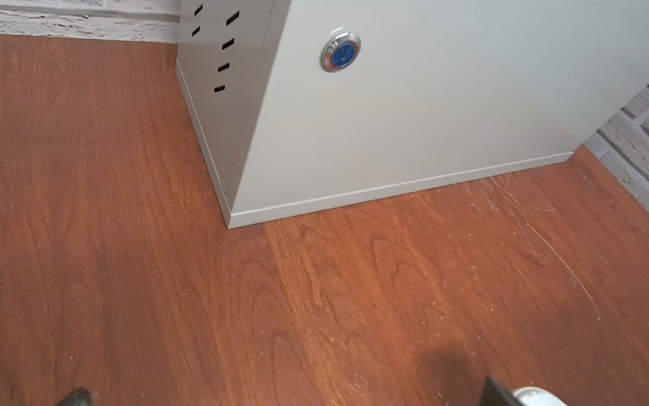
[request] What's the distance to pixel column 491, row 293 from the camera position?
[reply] around 16.4 inches
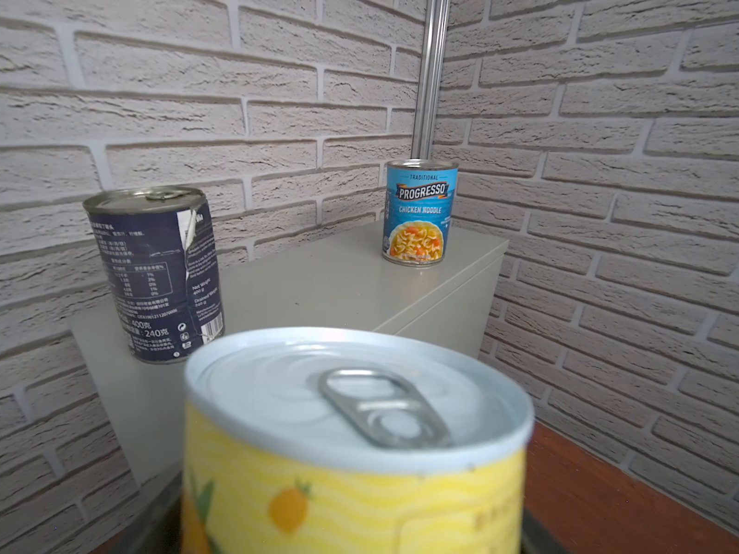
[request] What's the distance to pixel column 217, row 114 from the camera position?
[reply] around 15.2 inches
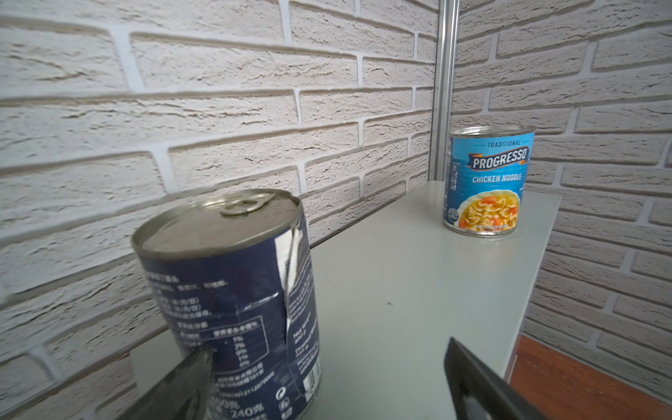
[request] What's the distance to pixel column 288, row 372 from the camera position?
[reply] around 4.6 inches
